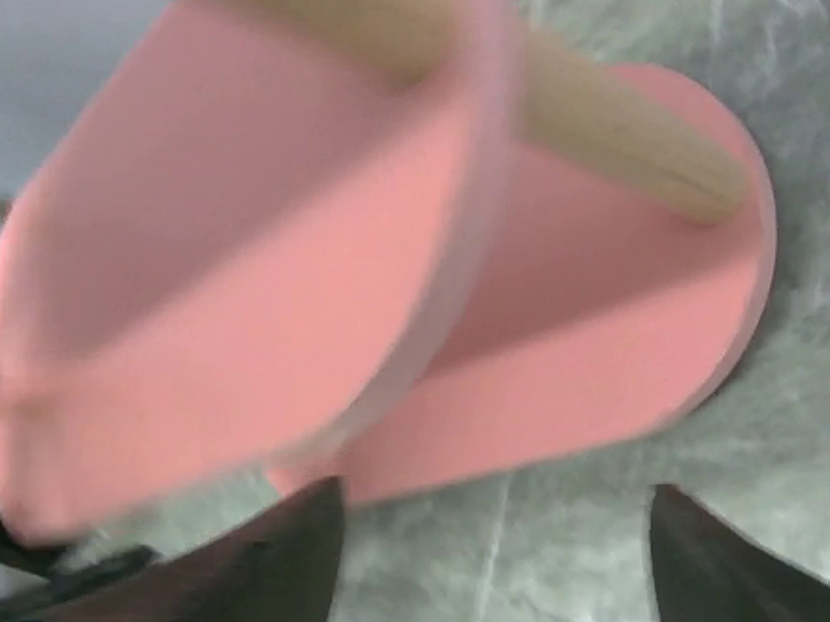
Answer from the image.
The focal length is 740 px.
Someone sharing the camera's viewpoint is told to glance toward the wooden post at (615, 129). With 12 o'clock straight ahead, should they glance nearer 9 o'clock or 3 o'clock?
3 o'clock
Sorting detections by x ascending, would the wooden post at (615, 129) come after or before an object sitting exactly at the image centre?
after
